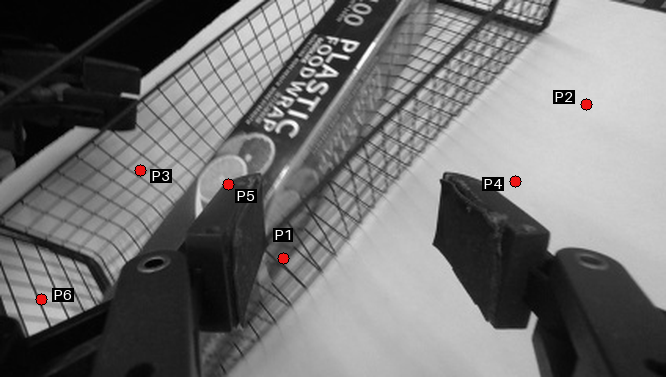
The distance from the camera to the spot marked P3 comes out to 28.6 cm.
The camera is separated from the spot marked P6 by 24.0 cm.
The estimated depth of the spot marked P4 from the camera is 21.1 cm.
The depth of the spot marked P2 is 22.5 cm.
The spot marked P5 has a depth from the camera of 9.2 cm.
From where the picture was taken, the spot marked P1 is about 21.5 cm away.
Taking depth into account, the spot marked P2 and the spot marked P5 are 24.4 cm apart.
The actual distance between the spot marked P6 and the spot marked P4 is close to 33.2 cm.
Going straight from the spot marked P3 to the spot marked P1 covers 16.0 cm.
